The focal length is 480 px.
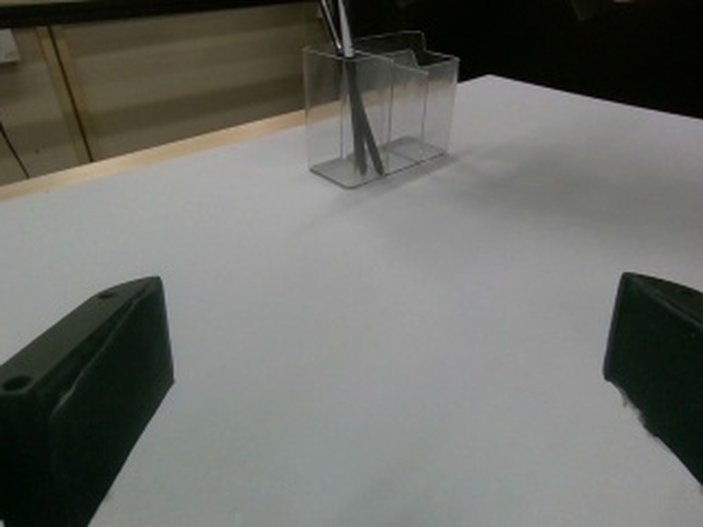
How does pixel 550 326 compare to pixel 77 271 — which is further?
pixel 77 271

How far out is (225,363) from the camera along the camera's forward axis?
0.230m

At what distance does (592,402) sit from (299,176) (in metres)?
0.283

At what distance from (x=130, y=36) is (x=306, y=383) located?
1475 mm

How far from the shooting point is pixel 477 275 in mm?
293

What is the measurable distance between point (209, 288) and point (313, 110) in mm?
181

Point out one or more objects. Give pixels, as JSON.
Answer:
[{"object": "clear two-compartment holder", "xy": [381, 104]}]

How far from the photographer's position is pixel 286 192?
385 millimetres

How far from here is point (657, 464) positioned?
0.188m

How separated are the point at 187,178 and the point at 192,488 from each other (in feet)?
0.945

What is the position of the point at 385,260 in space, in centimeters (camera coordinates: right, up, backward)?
(2.2, 0.2, -30.6)

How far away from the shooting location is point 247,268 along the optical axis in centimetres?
29.6

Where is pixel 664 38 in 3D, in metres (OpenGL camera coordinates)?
(0.590, 0.425, -0.904)

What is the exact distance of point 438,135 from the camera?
1.410ft

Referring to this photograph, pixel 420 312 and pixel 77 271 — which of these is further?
pixel 77 271

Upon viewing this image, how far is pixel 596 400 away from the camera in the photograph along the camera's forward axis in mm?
214

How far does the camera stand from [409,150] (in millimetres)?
412
